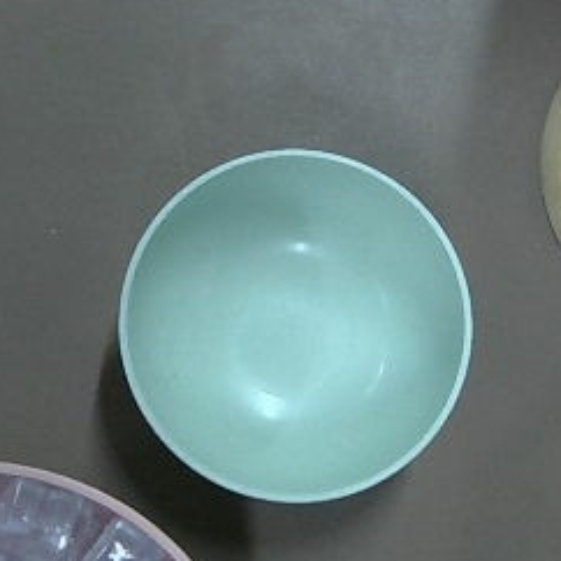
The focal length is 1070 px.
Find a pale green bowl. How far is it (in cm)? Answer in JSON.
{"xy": [293, 330], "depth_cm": 45.3}
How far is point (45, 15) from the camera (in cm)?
46.6
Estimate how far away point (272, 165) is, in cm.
41.6
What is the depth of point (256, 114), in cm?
47.1
